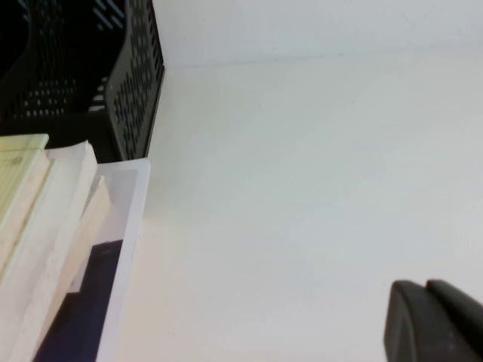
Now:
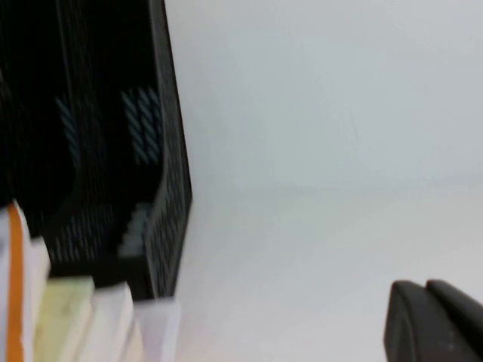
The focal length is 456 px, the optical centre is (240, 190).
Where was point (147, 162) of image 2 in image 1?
[111, 28]
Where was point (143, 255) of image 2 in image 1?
[104, 111]
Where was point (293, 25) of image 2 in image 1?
out of view
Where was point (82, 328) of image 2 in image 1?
[39, 179]
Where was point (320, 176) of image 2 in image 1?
[301, 44]
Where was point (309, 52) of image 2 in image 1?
out of view
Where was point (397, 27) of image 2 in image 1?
out of view
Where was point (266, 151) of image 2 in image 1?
[242, 15]
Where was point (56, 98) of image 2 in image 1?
out of view
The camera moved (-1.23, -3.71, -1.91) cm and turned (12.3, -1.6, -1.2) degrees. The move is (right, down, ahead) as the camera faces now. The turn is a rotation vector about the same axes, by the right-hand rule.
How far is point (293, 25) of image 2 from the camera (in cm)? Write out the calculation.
Same point in image 1: out of view, so can't triangulate
Depth by eye ≈ 55.7 cm
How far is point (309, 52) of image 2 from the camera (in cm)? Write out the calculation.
Same point in image 1: out of view, so can't triangulate
Depth by eye ≈ 57.0 cm
